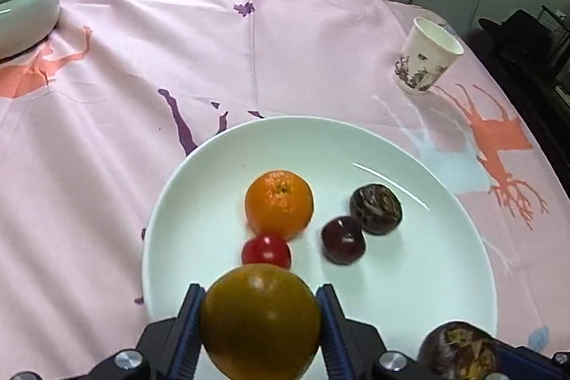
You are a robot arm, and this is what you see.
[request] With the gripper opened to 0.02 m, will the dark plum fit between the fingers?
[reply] no
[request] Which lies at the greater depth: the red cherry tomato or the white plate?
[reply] white plate
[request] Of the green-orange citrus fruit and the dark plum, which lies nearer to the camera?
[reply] green-orange citrus fruit
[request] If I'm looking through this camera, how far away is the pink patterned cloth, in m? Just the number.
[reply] 0.23
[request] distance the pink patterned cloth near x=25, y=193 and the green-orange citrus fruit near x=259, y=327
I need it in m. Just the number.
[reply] 0.22
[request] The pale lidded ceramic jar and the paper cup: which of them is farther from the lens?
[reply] paper cup
